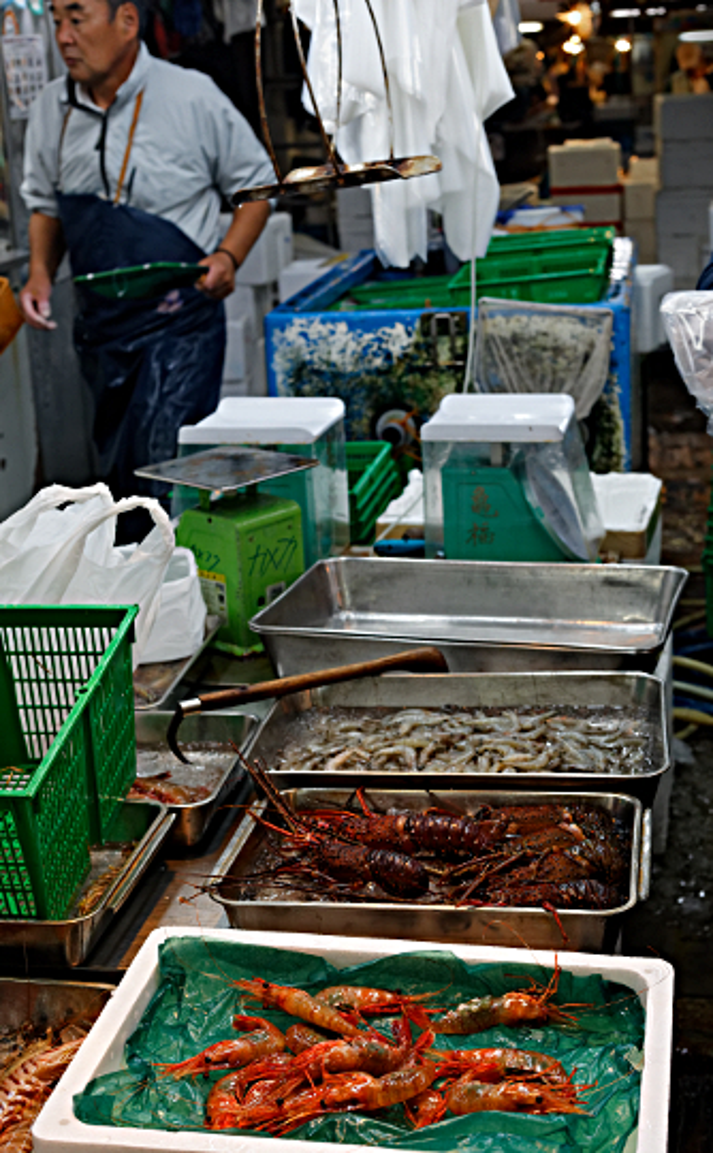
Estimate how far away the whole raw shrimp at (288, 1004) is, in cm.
154.2
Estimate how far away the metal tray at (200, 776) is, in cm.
240.8
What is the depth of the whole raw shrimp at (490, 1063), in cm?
144.1
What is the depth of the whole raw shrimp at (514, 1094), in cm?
137.9
